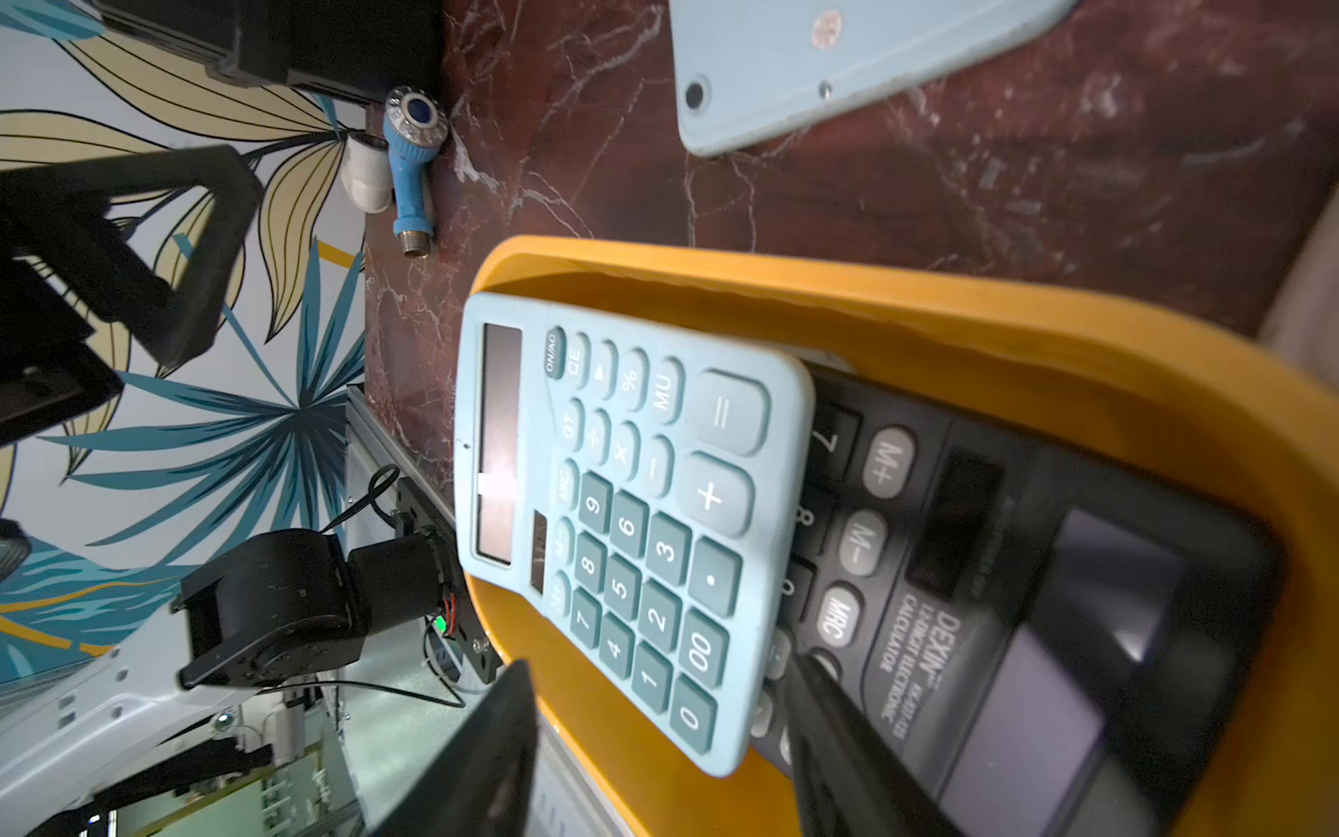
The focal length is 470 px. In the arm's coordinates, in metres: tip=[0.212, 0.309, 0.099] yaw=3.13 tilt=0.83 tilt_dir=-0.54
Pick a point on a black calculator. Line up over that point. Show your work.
Black calculator: at (1025, 600)
Where the gripper would land: (759, 613)
Gap right in the picture ~ 0.052 m
Gap up in the picture ~ 0.012 m
Picture right, in the arm's axes = (cos(yaw), sin(yaw)) = (cos(3.13), sin(3.13)) = (-1.000, 0.012)
Picture up, in the arm's axes = (-sin(yaw), cos(yaw)) = (-0.012, -1.000)
Move = gap right * picture right + gap up * picture up = 0.052 * (-1.000, 0.012) + 0.012 * (-0.012, -1.000) = (-0.052, -0.011) m
New position = tip + move = (0.212, 0.309) + (-0.052, -0.011) = (0.160, 0.298) m
Distance to move = sqrt((-0.052)**2 + (-0.011)**2) = 0.053 m
Lined up already (within 0.02 m)? 0.053 >= 0.02, so no
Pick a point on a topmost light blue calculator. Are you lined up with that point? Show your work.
Topmost light blue calculator: at (634, 428)
Where the gripper would land: (759, 613)
Gap right in the picture ~ -0.043 m
Gap up in the picture ~ 0.041 m
Picture right, in the arm's axes = (cos(yaw), sin(yaw)) = (cos(3.13), sin(3.13)) = (-1.000, 0.012)
Picture up, in the arm's axes = (-sin(yaw), cos(yaw)) = (-0.012, -1.000)
Move = gap right * picture right + gap up * picture up = -0.043 * (-1.000, 0.012) + 0.041 * (-0.012, -1.000) = (0.043, -0.042) m
New position = tip + move = (0.212, 0.309) + (0.043, -0.042) = (0.255, 0.267) m
Distance to move = sqrt(0.043**2 + (-0.042)**2) = 0.060 m
Lined up (within 0.02 m)? 0.060 >= 0.02, so no
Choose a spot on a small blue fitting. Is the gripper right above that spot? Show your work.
Small blue fitting: at (415, 129)
Where the gripper would land: (759, 613)
Gap right in the picture ~ -0.286 m
Gap up in the picture ~ 0.210 m
Picture right, in the arm's axes = (cos(yaw), sin(yaw)) = (cos(3.13), sin(3.13)) = (-1.000, 0.012)
Picture up, in the arm's axes = (-sin(yaw), cos(yaw)) = (-0.012, -1.000)
Move = gap right * picture right + gap up * picture up = -0.286 * (-1.000, 0.012) + 0.210 * (-0.012, -1.000) = (0.283, -0.213) m
New position = tip + move = (0.212, 0.309) + (0.283, -0.213) = (0.495, 0.096) m
Distance to move = sqrt(0.283**2 + (-0.213)**2) = 0.354 m
Lined up (within 0.02 m)? 0.354 >= 0.02, so no
